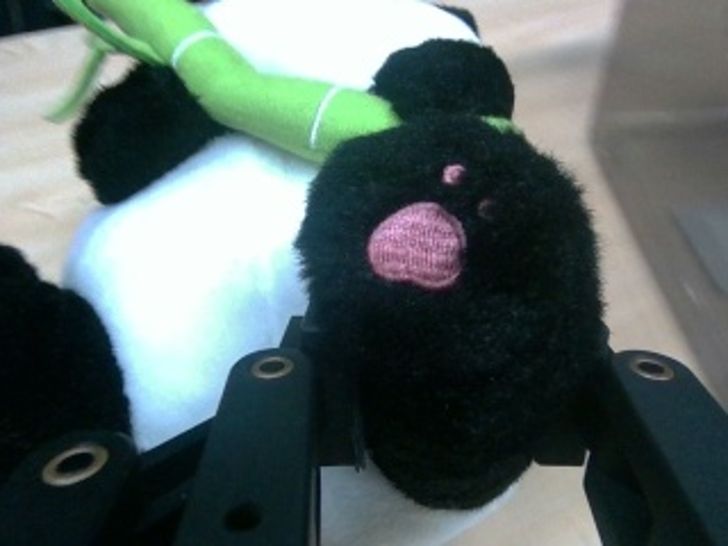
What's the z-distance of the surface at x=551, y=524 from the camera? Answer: ~16.1 centimetres.
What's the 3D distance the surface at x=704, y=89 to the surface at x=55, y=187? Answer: ~37.7 centimetres.
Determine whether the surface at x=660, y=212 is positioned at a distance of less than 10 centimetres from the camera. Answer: Nope.
